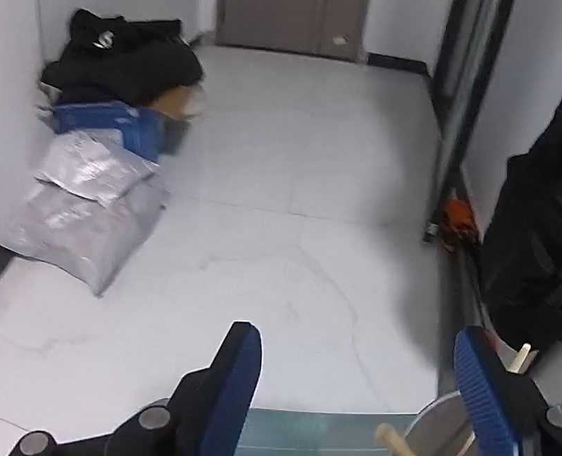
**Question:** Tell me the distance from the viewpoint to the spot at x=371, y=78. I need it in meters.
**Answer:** around 2.154 m

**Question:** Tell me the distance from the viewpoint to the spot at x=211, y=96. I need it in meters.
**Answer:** around 1.831 m

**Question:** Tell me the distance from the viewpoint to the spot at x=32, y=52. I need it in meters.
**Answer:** around 0.966 m

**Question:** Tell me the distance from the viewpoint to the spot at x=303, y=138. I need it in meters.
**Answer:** around 1.595 m

